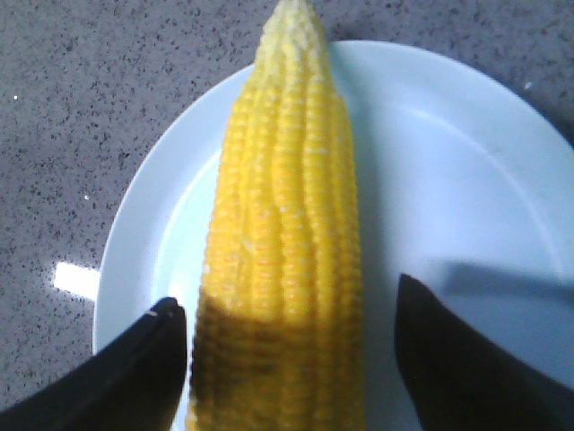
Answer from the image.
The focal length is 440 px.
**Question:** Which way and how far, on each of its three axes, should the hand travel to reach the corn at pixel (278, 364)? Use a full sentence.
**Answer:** For the tool tip to get to the corn, move it 0.4 centimeters to the left, 0.3 centimeters down and 1.1 centimeters back.

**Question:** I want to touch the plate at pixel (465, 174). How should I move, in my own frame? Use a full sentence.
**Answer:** The move that takes the tool tip to the plate, in its own frame, is 5.2 centimeters to the right, 3.2 centimeters up and 3.3 centimeters forward.

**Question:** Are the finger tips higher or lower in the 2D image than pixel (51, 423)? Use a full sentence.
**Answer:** In the 2D image, the finger tips appear higher than pixel (51, 423).

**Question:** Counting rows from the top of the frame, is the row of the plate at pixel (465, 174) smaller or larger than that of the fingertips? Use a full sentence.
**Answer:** The row number is smaller for the plate at pixel (465, 174).

